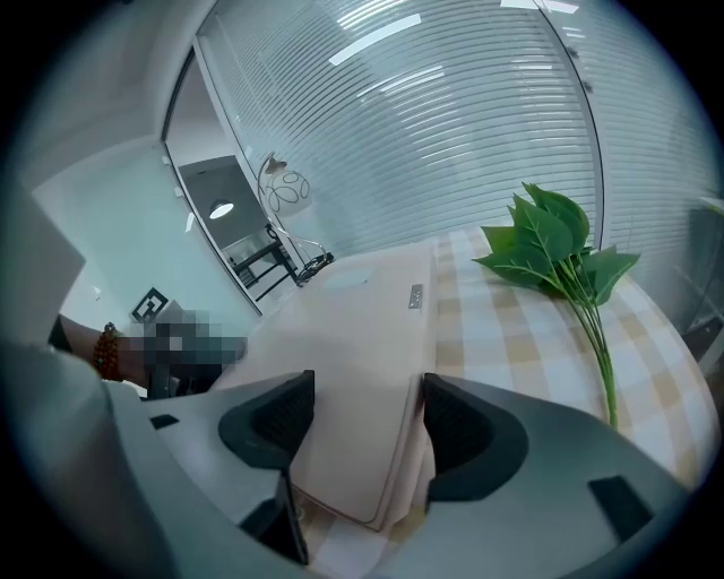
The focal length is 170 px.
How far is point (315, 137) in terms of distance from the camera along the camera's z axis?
1.410 feet

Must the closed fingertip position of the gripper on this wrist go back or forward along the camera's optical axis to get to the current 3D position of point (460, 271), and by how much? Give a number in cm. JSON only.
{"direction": "forward", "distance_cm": 16.2}

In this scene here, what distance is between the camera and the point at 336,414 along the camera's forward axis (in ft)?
0.290

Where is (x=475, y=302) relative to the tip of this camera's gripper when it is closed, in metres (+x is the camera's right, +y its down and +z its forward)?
(0.155, -0.035, 0.094)

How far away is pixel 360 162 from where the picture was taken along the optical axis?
439 millimetres

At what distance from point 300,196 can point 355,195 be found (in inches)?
7.08

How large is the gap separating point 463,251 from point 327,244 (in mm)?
482

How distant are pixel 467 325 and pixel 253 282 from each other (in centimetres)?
203.9

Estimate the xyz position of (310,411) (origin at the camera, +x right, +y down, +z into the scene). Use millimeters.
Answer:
(-30, 70, 83)

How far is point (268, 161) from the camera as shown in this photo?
39.3cm

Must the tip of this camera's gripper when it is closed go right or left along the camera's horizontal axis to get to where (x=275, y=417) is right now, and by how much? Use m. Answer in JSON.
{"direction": "left", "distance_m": 0.029}

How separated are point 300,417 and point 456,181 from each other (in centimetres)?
53.9

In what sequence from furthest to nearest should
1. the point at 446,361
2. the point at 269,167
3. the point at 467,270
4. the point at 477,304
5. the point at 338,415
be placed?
the point at 269,167 → the point at 467,270 → the point at 477,304 → the point at 446,361 → the point at 338,415

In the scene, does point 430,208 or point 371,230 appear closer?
point 430,208

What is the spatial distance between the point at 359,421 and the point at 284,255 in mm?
2273

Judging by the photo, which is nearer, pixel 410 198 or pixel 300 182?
pixel 300 182

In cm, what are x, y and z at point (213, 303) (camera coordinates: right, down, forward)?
(-123.5, 12.5, 114.0)

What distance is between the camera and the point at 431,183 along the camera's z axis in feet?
1.325

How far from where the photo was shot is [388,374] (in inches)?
3.91

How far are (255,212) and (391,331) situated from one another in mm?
2922

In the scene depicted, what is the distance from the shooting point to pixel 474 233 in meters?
0.364

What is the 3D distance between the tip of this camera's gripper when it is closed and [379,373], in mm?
18

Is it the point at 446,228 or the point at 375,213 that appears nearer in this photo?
the point at 446,228

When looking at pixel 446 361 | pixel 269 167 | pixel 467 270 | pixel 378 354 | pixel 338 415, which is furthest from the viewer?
pixel 269 167

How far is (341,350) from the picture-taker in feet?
0.403

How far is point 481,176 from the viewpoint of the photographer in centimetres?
34.0

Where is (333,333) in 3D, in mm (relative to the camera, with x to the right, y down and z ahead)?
(-25, 37, 138)
